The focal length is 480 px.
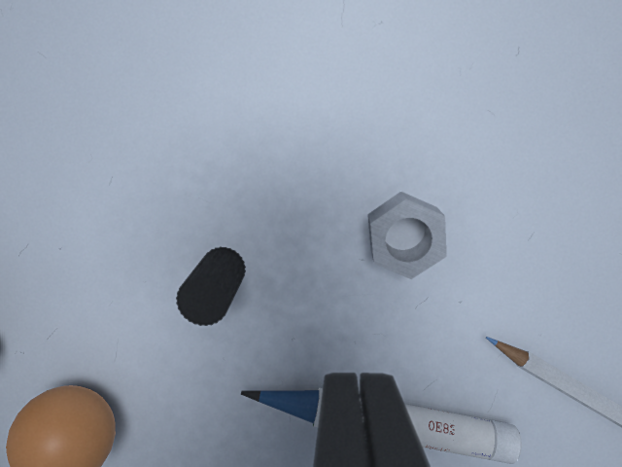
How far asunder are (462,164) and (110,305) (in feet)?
0.487

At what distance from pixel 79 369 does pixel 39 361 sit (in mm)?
17

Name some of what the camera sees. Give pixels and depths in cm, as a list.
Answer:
- cap [211,287]: 15.6 cm
- pencil [562,381]: 18.8 cm
- nut [416,254]: 17.5 cm
- marker [425,421]: 19.0 cm
- ball [62,430]: 17.6 cm

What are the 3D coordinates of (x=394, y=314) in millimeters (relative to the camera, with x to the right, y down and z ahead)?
(33, 32, 191)

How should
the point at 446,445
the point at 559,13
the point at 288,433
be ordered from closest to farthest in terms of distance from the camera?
the point at 559,13, the point at 446,445, the point at 288,433

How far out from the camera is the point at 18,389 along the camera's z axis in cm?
20.9

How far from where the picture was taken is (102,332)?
0.654 feet

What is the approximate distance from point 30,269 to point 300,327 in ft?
0.365

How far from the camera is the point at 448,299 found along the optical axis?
0.188 m

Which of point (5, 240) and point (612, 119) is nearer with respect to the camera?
point (612, 119)

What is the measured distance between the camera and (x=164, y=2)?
16.2 centimetres

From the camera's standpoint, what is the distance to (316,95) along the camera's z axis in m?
0.168

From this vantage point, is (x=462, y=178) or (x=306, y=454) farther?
(x=306, y=454)

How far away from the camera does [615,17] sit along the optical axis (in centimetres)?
15.7

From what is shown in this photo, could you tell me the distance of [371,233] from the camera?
0.168 metres

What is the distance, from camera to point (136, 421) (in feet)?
0.693

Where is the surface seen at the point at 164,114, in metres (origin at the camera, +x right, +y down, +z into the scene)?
(-0.053, -0.043, 0.173)

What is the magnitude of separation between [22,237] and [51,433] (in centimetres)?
7.5
